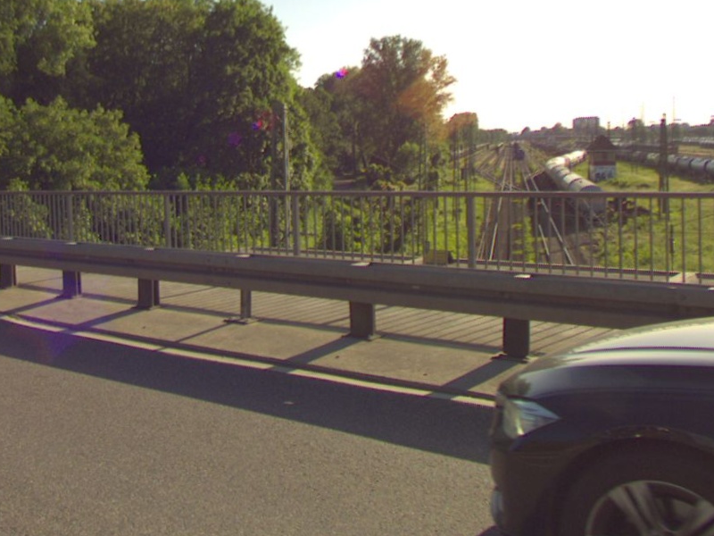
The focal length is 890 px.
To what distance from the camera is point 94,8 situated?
66.1 metres

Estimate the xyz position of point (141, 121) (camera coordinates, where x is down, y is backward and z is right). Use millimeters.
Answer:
(-10447, -64323, -15744)

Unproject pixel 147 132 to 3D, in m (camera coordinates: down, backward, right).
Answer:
(-9.58, -64.02, -15.24)

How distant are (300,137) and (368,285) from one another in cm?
6269

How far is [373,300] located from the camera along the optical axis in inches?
349

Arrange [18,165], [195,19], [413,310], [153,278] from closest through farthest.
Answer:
[413,310] < [153,278] < [18,165] < [195,19]

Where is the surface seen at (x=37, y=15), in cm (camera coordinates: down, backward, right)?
(-1773, -6082, -2291)

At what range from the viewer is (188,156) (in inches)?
2424

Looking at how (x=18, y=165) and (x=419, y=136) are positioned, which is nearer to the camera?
(x=18, y=165)

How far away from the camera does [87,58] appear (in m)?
67.4

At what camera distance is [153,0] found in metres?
67.3

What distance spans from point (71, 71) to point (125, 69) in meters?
4.24

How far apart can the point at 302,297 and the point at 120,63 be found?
61720 millimetres

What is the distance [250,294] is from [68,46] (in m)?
51.0

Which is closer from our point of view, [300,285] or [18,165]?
[300,285]

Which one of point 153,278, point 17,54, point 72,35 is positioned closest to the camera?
point 153,278

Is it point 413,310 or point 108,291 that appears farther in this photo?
point 108,291

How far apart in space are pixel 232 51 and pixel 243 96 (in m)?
3.28

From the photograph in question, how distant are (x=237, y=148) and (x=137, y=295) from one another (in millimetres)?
54263

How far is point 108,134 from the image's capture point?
161 ft

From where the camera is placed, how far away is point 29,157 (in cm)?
4167

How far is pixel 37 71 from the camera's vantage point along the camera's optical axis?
5995 centimetres

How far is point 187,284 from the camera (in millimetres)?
10177
